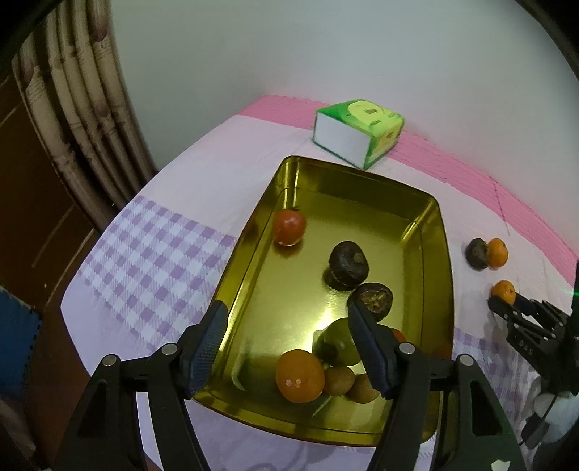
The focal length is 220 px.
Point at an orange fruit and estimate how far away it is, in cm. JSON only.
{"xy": [300, 380], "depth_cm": 12.5}
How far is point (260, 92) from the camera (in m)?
0.46
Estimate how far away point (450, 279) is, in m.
0.15
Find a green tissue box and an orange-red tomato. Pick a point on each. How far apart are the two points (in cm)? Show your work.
Green tissue box: pixel (358, 131), depth ≈ 25.4 cm
Orange-red tomato: pixel (288, 221), depth ≈ 20.0 cm
Offset across the image ≈ 15.7 cm
Depth offset = 25.4 - 20.0 = 5.4 cm
Straight-line distance = √(offset across the image² + depth offset²) = √(15.7² + 5.4²) = 16.6 cm
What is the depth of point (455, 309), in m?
0.18
